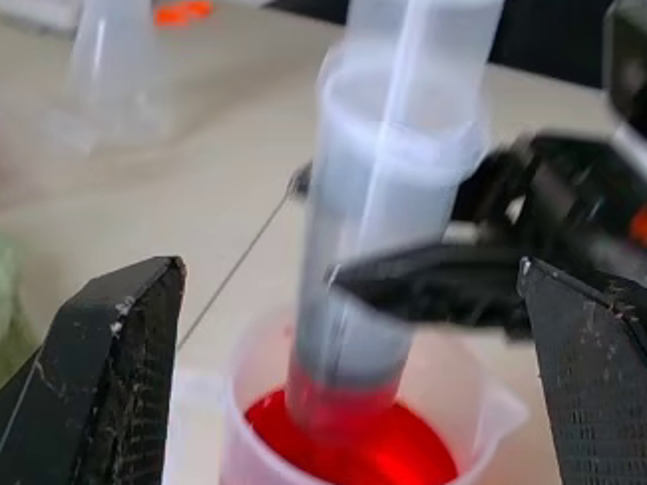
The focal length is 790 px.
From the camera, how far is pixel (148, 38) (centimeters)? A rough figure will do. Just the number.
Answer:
55
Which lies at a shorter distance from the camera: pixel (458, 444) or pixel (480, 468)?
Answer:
pixel (480, 468)
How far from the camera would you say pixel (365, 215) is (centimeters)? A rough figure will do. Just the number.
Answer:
20
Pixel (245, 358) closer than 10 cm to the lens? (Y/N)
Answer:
N
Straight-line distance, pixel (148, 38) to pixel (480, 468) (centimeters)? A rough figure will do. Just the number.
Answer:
41
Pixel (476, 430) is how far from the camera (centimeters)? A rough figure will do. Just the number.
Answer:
28
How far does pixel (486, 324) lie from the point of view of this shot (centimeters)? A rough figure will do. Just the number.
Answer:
22
